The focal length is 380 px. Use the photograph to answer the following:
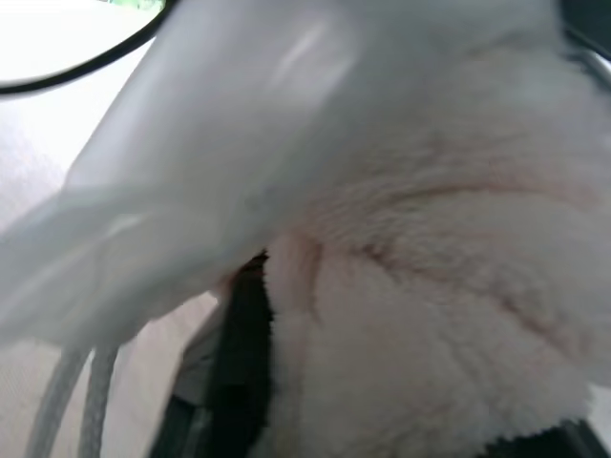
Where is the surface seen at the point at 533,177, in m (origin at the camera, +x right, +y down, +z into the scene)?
(0.035, -0.008, 0.057)

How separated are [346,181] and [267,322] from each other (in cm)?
2.7

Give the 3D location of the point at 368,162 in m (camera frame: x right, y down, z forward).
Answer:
(0.010, -0.010, 0.057)

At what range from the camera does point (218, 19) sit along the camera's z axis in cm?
13.6

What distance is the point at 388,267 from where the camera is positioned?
0.062 m

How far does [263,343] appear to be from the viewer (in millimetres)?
62

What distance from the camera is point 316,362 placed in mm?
62

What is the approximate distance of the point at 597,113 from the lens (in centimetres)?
6.2

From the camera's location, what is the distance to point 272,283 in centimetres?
6.4

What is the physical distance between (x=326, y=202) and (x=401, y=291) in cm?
1.8

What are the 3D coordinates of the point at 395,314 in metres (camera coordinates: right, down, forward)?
(0.015, 0.013, 0.058)

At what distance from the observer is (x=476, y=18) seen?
0.083 m

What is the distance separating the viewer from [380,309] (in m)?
0.059
